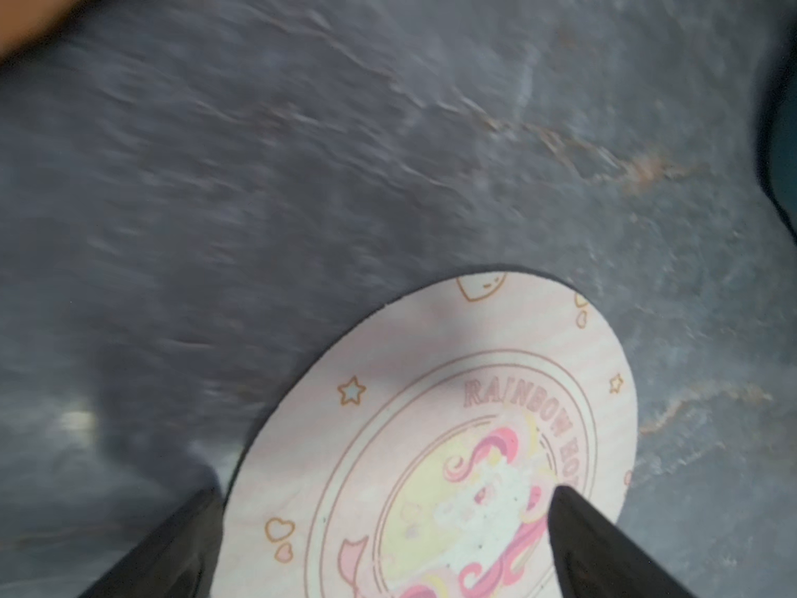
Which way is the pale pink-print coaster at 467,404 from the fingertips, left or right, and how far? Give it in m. right by 0.033
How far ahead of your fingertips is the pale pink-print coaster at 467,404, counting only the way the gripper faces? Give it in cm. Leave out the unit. 3.5
